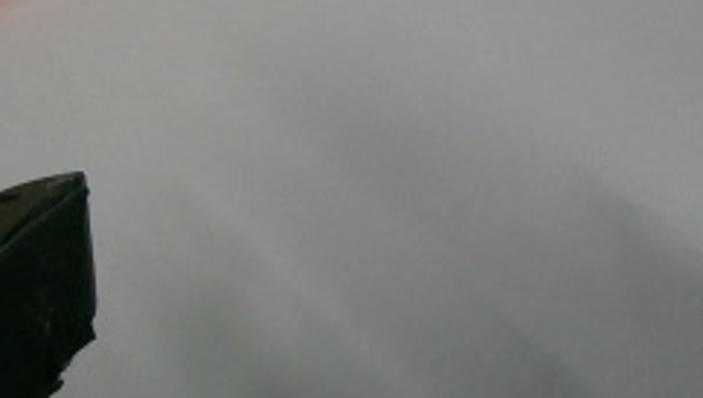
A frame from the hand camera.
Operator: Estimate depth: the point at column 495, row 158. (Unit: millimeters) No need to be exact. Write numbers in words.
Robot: One hundred fifty millimetres
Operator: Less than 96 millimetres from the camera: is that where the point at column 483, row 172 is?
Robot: Nope
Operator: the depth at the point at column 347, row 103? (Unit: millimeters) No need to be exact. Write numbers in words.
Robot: One hundred sixty-two millimetres
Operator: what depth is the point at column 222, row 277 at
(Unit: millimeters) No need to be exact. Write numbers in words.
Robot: One hundred thirty-nine millimetres
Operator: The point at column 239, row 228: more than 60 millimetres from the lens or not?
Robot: Yep
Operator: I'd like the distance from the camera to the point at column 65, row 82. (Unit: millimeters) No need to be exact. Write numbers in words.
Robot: One hundred seventy-three millimetres
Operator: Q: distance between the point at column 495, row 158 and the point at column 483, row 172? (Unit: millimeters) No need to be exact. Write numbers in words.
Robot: Five millimetres
